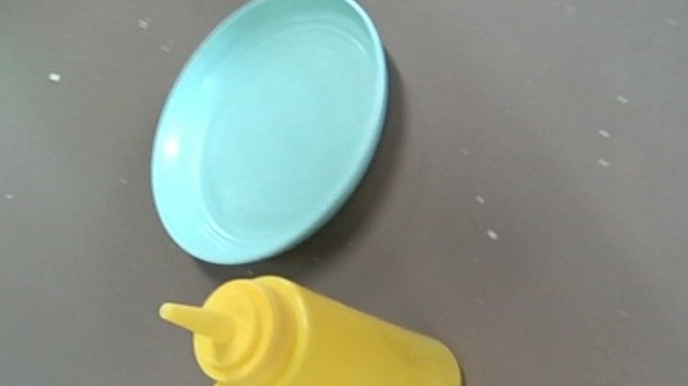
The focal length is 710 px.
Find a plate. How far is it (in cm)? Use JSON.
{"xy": [275, 109], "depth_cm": 49.0}
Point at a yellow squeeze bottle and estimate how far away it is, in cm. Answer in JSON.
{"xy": [278, 345], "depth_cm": 24.3}
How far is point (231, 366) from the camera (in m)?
0.245
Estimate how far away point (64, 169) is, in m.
0.625
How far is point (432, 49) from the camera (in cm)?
43.4
